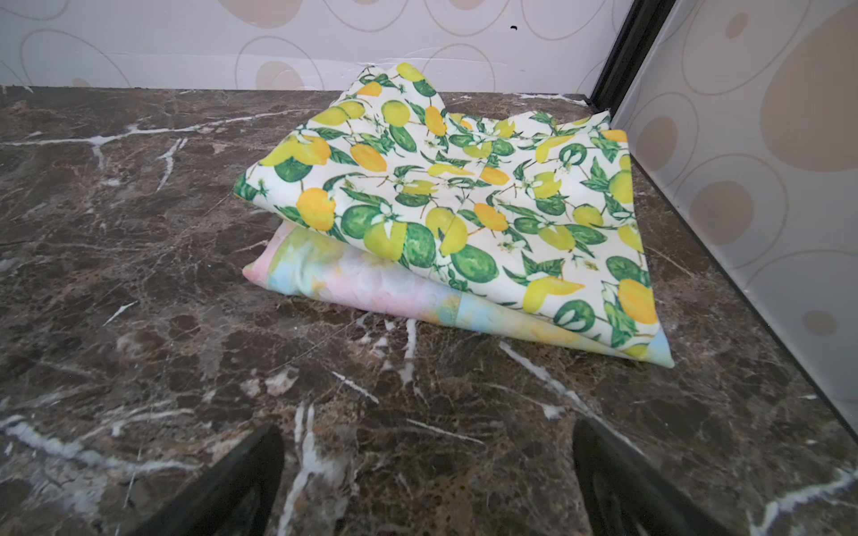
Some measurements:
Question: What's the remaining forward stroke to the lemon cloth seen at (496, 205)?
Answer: Something like 0.126 m.

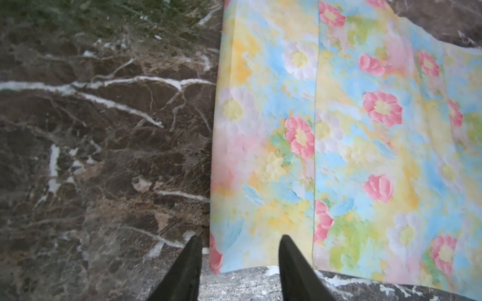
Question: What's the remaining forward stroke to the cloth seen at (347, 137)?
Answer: Something like 0.124 m.

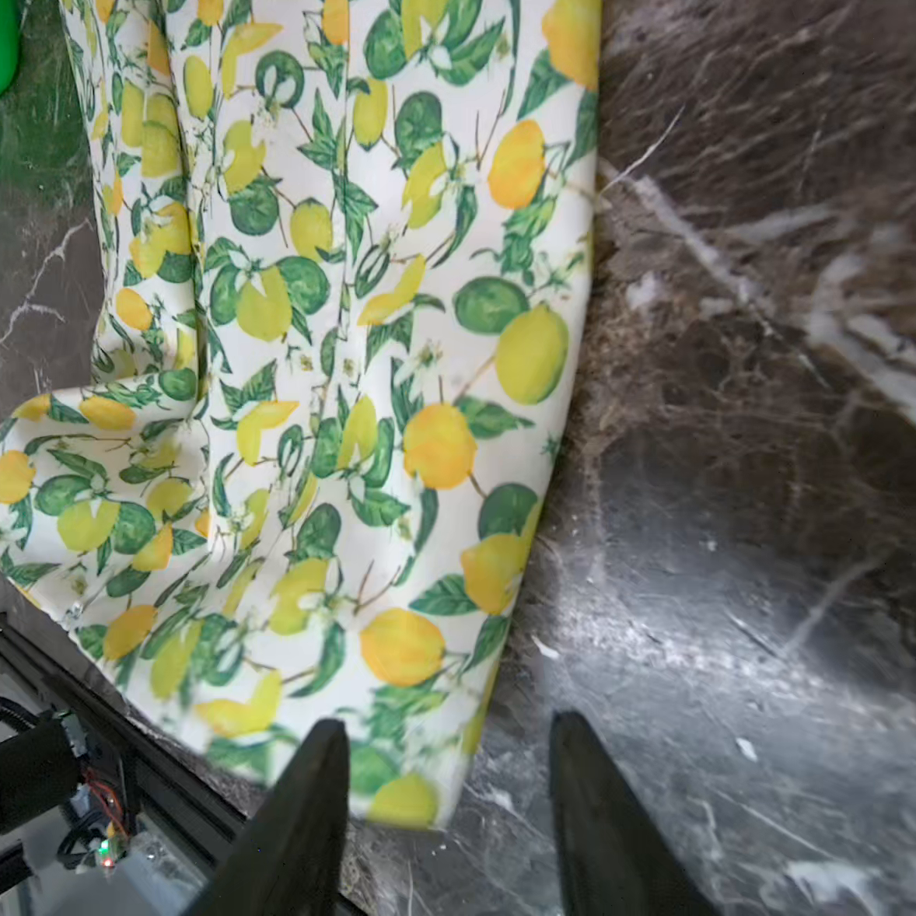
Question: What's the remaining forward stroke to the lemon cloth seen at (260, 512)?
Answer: Something like 0.126 m.

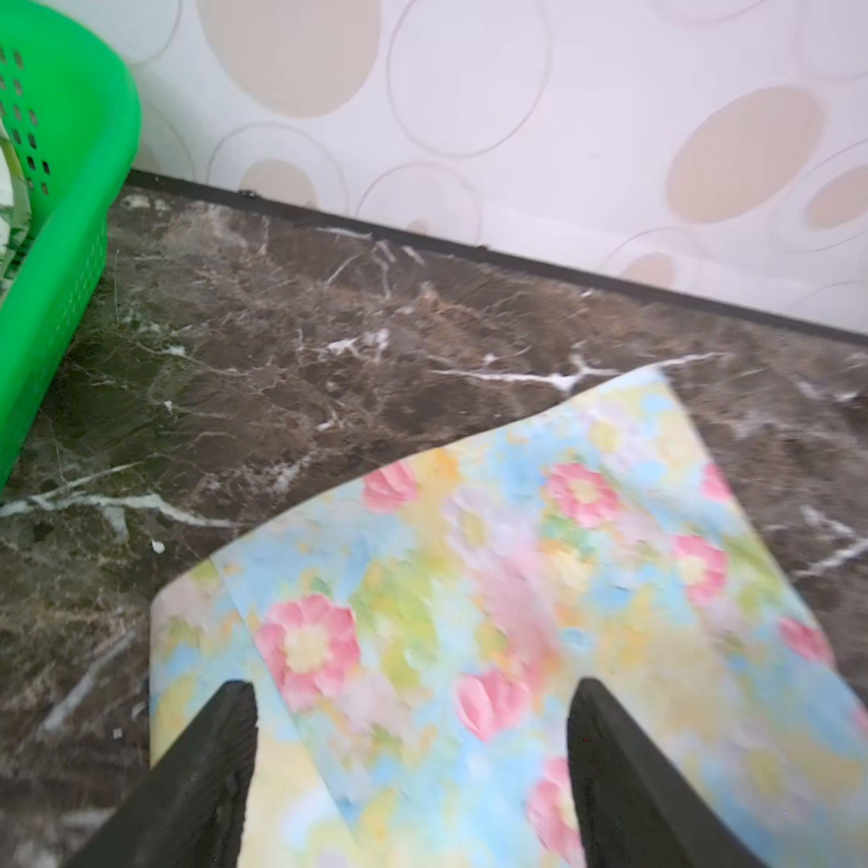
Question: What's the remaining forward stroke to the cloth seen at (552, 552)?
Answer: Something like 0.164 m.

